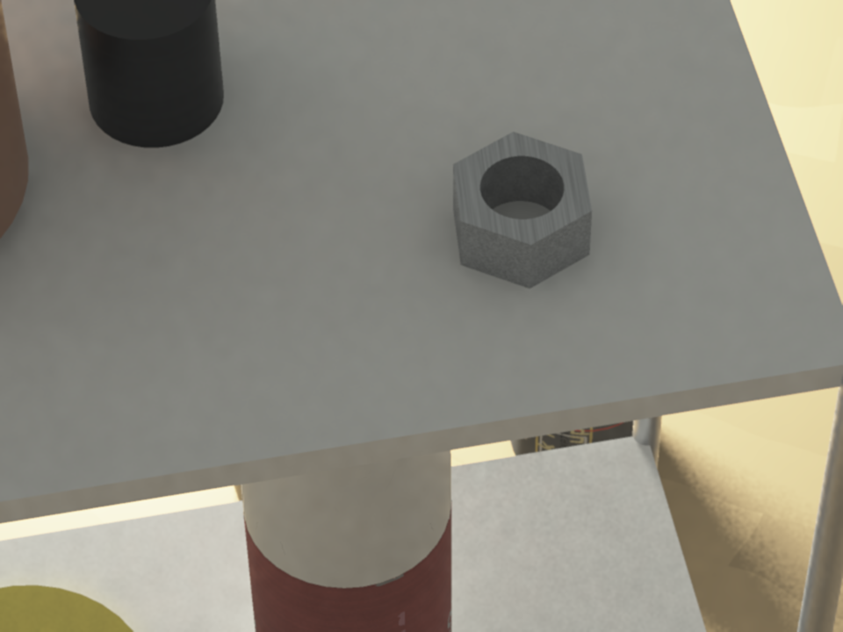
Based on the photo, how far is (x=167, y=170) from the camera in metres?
0.736

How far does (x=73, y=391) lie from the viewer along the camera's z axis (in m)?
0.692

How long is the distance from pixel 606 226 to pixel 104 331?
12.7 centimetres

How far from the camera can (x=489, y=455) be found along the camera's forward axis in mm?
1304

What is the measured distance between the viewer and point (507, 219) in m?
0.703

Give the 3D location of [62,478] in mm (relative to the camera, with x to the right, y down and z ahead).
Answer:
(-84, 38, 676)

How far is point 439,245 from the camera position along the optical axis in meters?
0.720

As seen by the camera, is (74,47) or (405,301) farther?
(74,47)

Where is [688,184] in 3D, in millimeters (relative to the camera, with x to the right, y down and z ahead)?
(67, -33, 731)

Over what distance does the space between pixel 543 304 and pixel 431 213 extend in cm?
4.0

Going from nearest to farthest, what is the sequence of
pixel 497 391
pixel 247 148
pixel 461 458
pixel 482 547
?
1. pixel 497 391
2. pixel 247 148
3. pixel 482 547
4. pixel 461 458

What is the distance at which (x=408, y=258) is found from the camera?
717 mm

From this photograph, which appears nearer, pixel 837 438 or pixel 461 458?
pixel 837 438

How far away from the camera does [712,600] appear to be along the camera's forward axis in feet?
4.116

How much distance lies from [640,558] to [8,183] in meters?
0.325

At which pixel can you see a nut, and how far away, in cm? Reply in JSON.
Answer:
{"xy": [526, 181], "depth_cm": 72.2}

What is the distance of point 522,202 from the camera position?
72.8 cm

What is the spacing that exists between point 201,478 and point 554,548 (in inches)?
11.81
